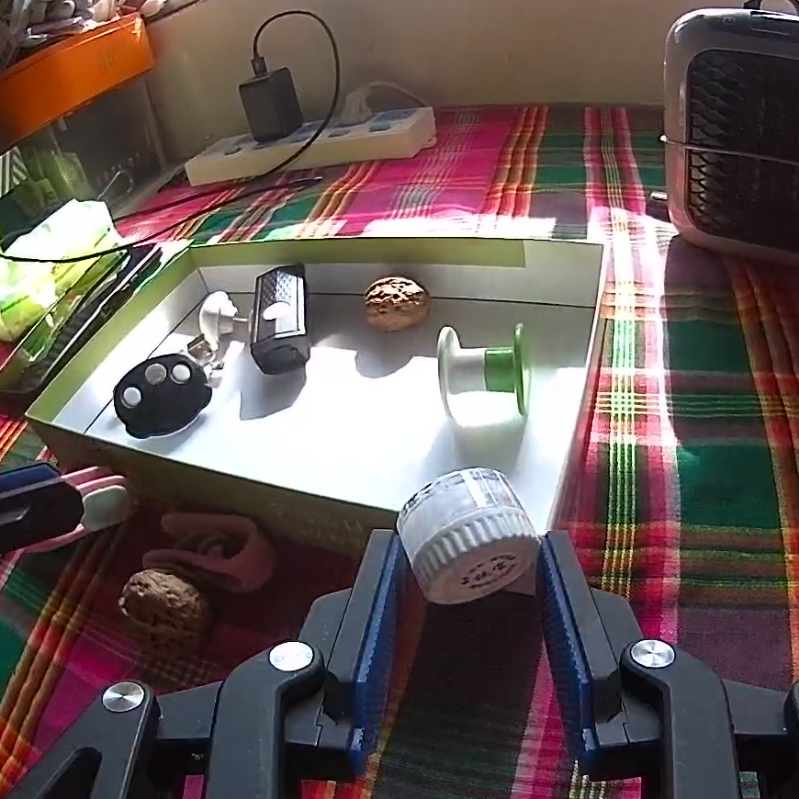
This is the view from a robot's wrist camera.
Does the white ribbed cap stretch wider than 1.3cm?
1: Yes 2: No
1

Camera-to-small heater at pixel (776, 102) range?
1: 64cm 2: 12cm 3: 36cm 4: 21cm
4

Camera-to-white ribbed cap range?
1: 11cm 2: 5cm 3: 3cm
1

